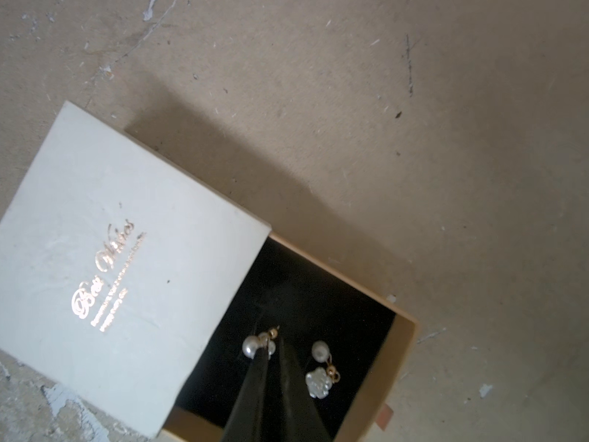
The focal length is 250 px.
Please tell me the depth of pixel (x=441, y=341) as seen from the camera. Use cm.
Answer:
around 14.4 cm
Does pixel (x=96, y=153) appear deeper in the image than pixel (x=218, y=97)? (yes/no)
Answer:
no
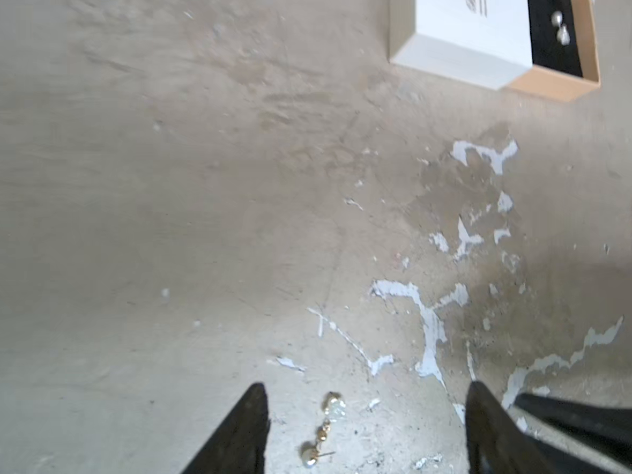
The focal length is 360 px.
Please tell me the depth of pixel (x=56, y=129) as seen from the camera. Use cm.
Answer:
around 18.1 cm
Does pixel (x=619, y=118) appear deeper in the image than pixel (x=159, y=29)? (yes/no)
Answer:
yes
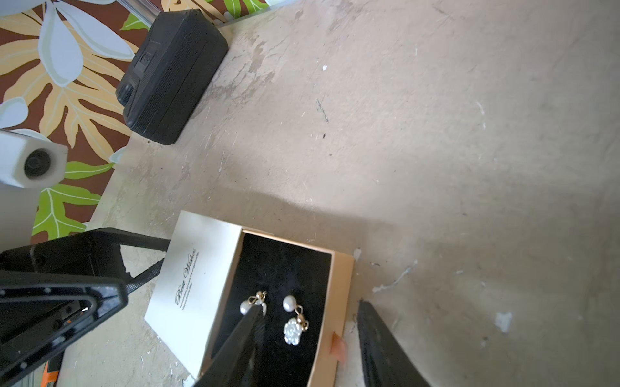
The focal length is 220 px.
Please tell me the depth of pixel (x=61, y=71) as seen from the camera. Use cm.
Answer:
around 45.4 cm
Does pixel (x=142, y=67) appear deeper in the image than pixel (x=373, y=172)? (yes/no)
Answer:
yes
